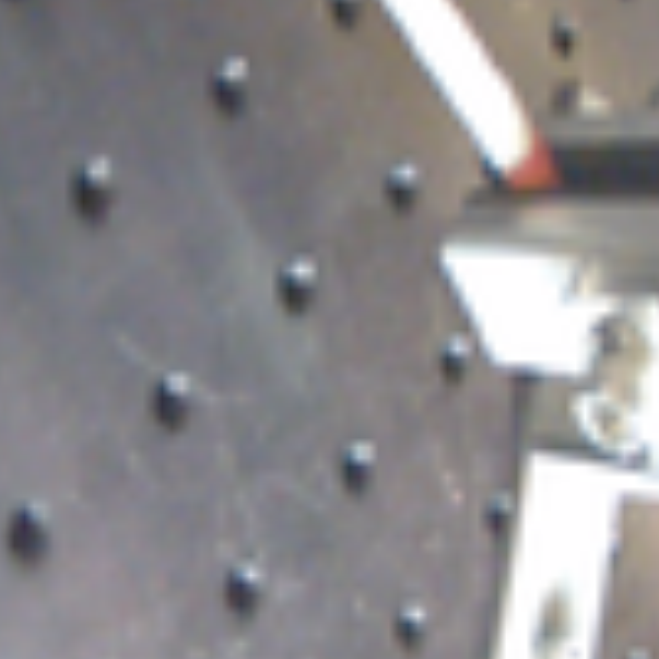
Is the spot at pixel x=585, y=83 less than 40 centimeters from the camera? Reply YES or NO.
YES
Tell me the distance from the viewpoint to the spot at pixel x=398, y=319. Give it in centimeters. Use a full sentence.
Relative to the camera, the spot at pixel x=398, y=319 sits at a depth of 16.5 centimeters.
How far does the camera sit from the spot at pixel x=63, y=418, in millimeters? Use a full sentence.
Seen from the camera, the spot at pixel x=63, y=418 lies at a depth of 129 millimeters.
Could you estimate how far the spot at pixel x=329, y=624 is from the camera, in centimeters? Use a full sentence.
The range from the camera to the spot at pixel x=329, y=624 is 15.7 centimeters.
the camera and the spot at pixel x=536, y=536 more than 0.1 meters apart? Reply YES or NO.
YES
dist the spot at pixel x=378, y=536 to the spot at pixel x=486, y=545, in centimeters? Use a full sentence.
The distance separating the spot at pixel x=378, y=536 and the spot at pixel x=486, y=545 is roughly 2.6 centimeters.
